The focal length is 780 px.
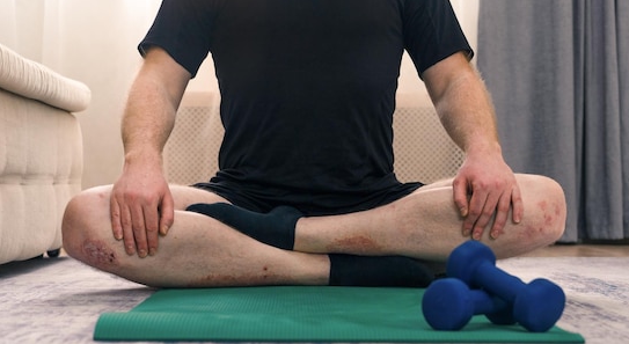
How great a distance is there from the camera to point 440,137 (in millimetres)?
2704

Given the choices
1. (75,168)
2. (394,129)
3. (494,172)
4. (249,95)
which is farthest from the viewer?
(394,129)

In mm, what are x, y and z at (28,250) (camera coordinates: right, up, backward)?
(-640, -176, -1746)

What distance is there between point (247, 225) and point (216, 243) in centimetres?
6

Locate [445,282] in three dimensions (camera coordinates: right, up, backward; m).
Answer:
(0.15, -0.12, -0.88)

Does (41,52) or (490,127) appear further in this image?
(41,52)

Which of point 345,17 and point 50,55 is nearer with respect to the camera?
point 345,17

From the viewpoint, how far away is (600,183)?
2776mm

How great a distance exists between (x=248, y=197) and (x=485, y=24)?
1.63 meters

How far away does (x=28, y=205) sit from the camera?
175 centimetres

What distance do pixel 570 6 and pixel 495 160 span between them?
5.54 feet

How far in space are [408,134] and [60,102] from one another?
123 centimetres

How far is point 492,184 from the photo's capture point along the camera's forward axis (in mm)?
1241

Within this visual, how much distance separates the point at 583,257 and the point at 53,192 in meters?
1.42

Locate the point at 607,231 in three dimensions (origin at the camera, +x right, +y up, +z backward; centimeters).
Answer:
(102, -21, -275)

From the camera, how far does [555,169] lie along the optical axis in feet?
8.96

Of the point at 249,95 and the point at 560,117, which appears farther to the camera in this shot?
the point at 560,117

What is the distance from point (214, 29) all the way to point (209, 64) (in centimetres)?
123

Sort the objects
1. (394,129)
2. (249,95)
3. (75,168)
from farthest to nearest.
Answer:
1. (394,129)
2. (75,168)
3. (249,95)

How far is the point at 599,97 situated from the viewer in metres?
2.79

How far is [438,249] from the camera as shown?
1.32 meters

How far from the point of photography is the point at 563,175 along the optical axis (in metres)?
2.72

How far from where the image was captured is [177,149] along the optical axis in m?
2.68
